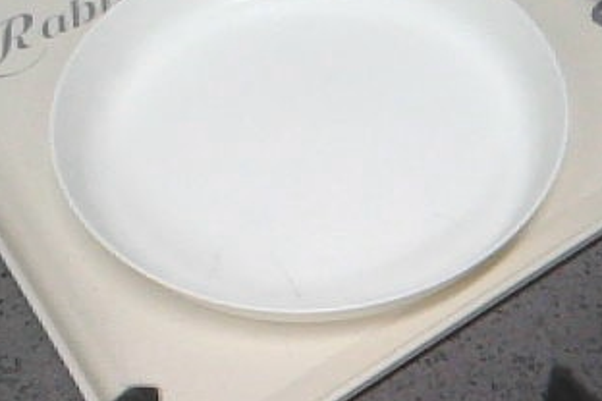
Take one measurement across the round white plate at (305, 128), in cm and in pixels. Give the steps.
Physical span ≈ 18.1 cm
Edge pixels: (53, 128), (566, 128)
Span in pixels = 566 − 53 = 513 px
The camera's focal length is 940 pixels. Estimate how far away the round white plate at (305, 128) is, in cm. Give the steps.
Depth = focal length × physical span / span in pixels = 940 × 18.1 / 513 = 33.2 cm
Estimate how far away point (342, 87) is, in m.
0.36
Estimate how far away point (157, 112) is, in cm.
35.9
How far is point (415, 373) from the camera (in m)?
0.30
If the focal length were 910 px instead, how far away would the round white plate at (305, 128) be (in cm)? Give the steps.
Depth = focal length × physical span / span in pixels = 910 × 18.1 / 513 = 32.1 cm
